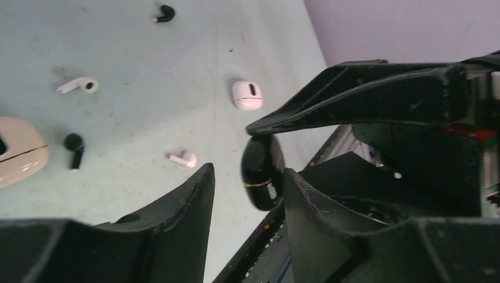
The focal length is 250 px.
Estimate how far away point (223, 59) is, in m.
0.380
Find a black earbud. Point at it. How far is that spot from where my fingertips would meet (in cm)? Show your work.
Where the fingertips would meet: at (247, 172), depth ≈ 14.9 cm
Black earbud: at (73, 141), depth ≈ 21.0 cm
Ahead = object depth − fingertip depth = 21.0 − 14.9 = 6.1 cm
Right of the fingertips ≈ -14.6 cm
Down from the fingertips ≈ -1.8 cm
Straight-line distance = √(ahead² + right² + down²) = √(6.1² + (-14.6)² + (-1.8)²) = 15.9 cm
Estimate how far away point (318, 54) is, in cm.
65.8
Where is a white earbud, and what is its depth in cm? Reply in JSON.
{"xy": [85, 82], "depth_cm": 21.9}
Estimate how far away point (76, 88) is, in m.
0.227
